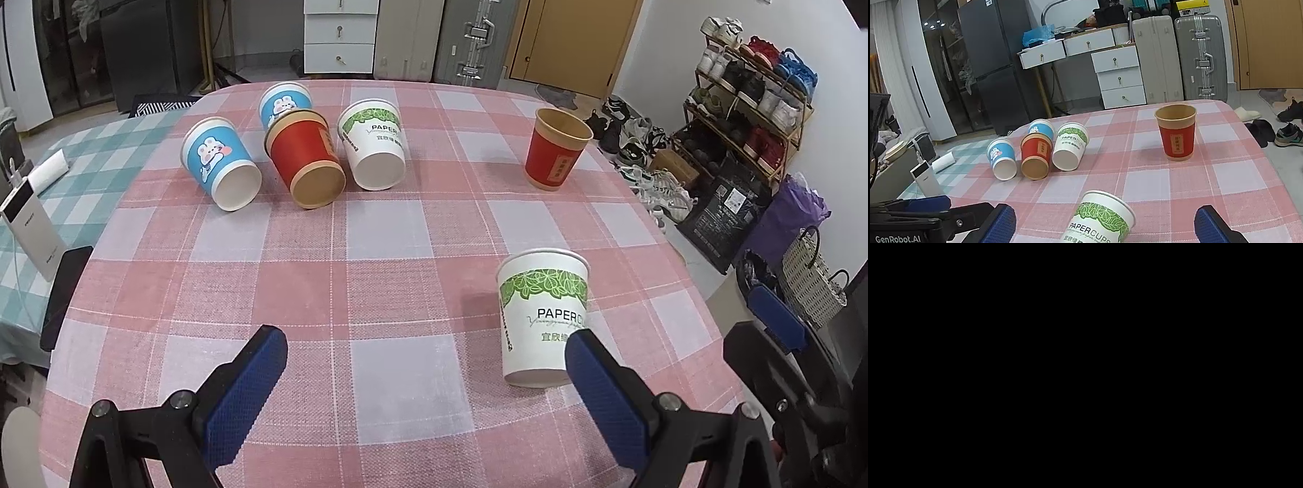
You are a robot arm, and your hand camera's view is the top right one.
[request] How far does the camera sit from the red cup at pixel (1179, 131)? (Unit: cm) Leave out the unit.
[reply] 35.3
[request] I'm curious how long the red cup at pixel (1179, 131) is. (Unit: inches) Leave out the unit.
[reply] 4.1
